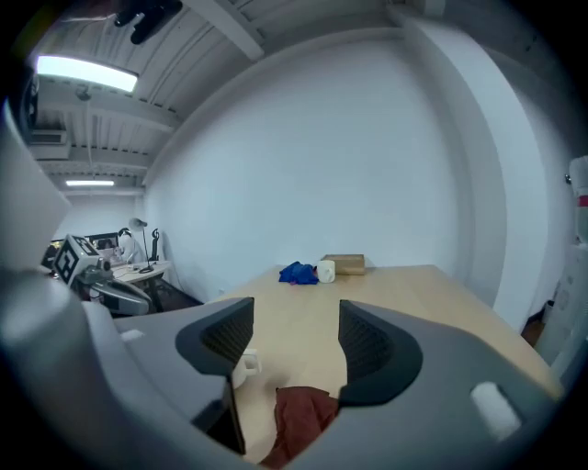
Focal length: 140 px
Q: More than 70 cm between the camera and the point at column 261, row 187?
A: Yes
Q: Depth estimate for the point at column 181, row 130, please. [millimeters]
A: About 1290 mm
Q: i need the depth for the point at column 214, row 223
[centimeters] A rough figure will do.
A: About 121 cm
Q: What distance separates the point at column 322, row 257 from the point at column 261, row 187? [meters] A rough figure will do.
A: About 0.61 m
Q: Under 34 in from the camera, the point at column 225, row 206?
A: No
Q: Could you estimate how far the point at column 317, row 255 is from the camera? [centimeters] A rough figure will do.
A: About 80 cm
